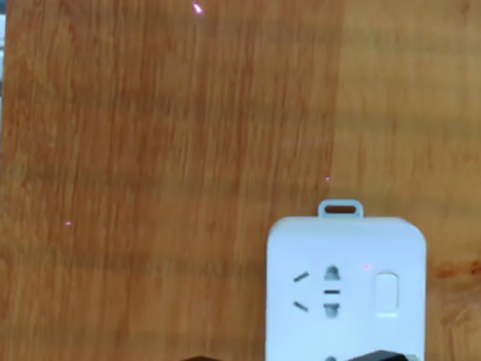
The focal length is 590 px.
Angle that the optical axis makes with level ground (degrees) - 85°
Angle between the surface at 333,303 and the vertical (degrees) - 89°
